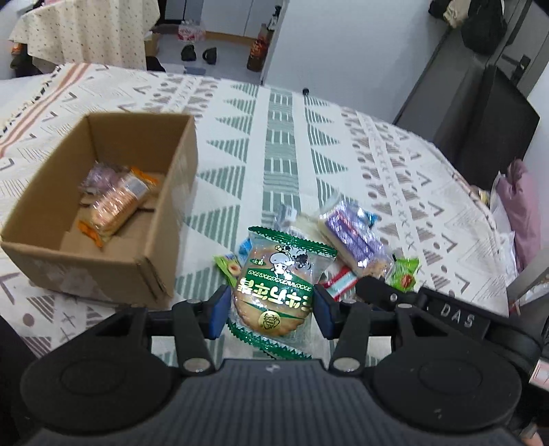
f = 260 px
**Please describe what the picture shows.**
A black gripper holds a green-edged snack packet above a table with a patterned white covering, on which there are several other packets and an open brown box containing more packets.

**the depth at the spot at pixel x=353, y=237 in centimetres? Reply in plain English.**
The camera is 28.4 cm from the spot at pixel x=353, y=237.

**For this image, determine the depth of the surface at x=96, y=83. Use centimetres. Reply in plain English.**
Maybe 44.2 cm.

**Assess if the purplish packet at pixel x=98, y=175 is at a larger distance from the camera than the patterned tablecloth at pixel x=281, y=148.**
no

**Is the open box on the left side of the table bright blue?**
No, it is brown.

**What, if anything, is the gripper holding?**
A green-edged snack packet.

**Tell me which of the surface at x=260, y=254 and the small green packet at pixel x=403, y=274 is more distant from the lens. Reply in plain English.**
It would be the small green packet at pixel x=403, y=274.

